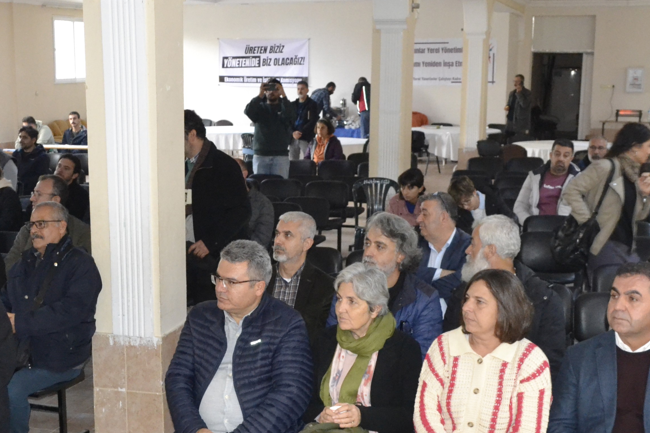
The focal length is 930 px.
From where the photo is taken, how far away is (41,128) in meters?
16.0

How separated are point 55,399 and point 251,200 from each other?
5.65ft

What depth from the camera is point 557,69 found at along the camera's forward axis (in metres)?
18.6

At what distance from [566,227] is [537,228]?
0.44 m

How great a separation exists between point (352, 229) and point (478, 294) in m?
8.23

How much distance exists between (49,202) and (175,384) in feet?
4.56

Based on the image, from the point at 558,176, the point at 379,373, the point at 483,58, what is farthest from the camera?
the point at 483,58

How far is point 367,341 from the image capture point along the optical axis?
3193 mm

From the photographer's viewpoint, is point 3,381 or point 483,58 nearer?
point 3,381

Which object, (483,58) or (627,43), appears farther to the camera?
(627,43)

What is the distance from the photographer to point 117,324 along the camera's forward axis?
4.43 m

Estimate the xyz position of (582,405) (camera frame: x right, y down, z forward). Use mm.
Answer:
(809, 596, 2968)

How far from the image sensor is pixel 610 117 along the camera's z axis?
712 inches

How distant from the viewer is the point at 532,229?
5.95 m

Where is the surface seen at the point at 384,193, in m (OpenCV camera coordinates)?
(0.51, -0.19, 8.24)

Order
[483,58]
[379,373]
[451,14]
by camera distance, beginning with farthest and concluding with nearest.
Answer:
[451,14] → [483,58] → [379,373]

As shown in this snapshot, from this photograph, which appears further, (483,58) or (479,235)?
(483,58)

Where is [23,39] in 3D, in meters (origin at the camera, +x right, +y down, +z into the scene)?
(-5.57, -3.26, 17.12)

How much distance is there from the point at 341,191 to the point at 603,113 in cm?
1128

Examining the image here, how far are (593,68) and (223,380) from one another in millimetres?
15992

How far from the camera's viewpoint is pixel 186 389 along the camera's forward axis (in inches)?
132

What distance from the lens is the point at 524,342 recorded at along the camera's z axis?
118 inches

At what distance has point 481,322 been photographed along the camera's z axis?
2.94m
